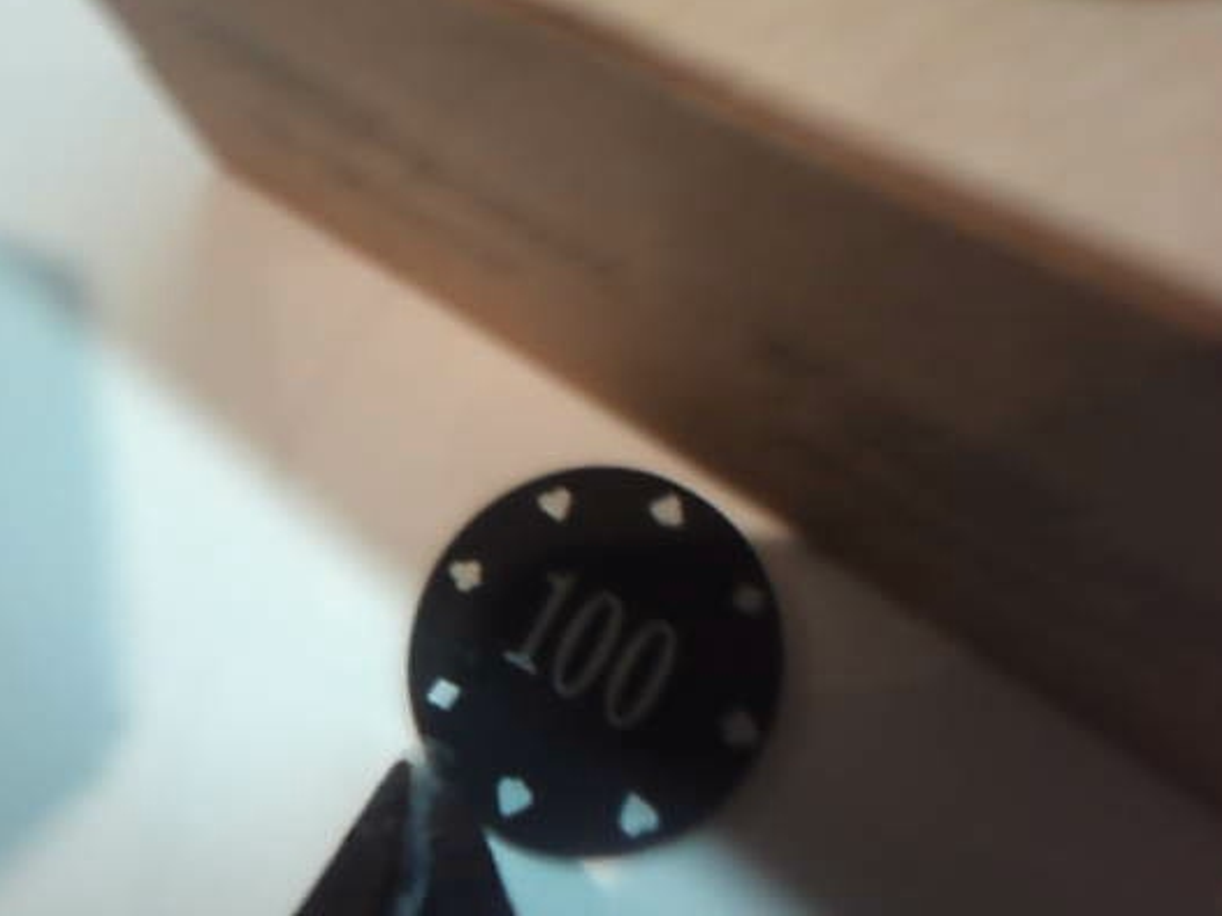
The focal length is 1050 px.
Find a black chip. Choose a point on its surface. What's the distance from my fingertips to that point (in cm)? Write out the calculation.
Where the fingertips would meet: at (424, 766), depth ≈ 9.6 cm
Black chip: at (594, 662), depth ≈ 10.4 cm
Ahead = object depth - fingertip depth = 10.4 - 9.6 = 0.8 cm
Right of the fingertips ≈ 1.6 cm
Down from the fingertips ≈ -0.7 cm
Straight-line distance = √(ahead² + right² + down²) = √(0.8² + 1.6² + (-0.7)²) = 1.9 cm
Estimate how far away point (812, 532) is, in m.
0.10
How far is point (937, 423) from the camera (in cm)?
6.5
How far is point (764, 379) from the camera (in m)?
0.08
